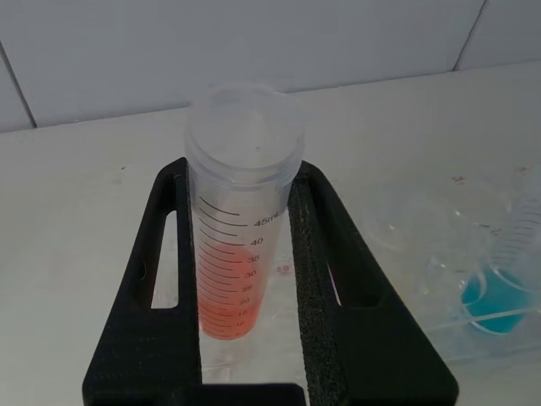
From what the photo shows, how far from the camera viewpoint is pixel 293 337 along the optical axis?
0.265 meters

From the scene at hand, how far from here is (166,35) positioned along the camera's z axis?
33.4 centimetres

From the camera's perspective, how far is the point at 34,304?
26.4cm

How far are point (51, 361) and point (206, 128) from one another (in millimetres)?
209

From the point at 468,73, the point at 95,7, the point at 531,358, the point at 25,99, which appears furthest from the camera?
the point at 468,73

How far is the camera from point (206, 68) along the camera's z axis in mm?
367

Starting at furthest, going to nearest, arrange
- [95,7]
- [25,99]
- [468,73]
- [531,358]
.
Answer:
[468,73], [25,99], [95,7], [531,358]

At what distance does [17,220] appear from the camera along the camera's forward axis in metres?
0.301

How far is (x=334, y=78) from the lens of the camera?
413 mm

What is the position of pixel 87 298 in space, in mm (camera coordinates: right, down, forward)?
(-118, 62, 270)

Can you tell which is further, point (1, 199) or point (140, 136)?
point (140, 136)

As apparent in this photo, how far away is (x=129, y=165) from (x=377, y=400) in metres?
0.311

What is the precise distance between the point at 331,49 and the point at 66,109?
238mm

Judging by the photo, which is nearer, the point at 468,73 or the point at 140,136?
the point at 140,136

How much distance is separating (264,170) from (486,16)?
1.276ft

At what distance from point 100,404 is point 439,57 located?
441mm

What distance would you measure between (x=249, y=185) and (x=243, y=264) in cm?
3.4

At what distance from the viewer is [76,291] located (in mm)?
273

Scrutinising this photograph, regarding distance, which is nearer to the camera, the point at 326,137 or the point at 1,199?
the point at 1,199

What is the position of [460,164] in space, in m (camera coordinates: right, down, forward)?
(0.148, -0.031, 0.369)

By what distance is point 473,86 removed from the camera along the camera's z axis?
0.434 metres

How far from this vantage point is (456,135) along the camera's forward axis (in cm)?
38.9

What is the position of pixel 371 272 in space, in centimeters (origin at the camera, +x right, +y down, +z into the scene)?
(1.9, 1.3, 8.8)
